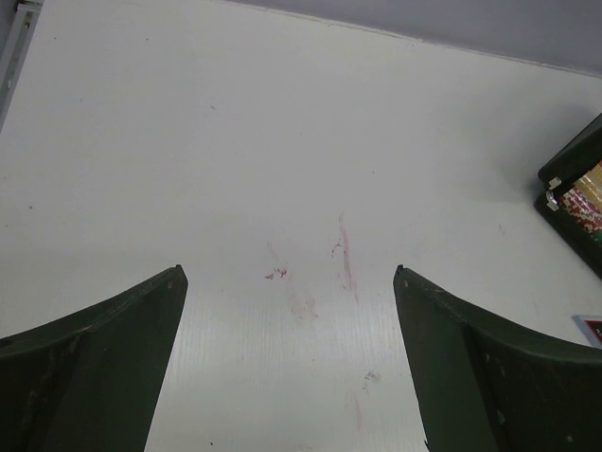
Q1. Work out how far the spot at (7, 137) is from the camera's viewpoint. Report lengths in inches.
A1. That's 16.0 in.

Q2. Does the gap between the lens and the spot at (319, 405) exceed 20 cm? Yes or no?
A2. yes

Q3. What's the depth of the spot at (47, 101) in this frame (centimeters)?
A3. Looks like 43.5 cm.

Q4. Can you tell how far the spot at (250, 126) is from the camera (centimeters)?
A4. It's 48.6 cm away.

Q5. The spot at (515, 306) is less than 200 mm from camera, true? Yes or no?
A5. no

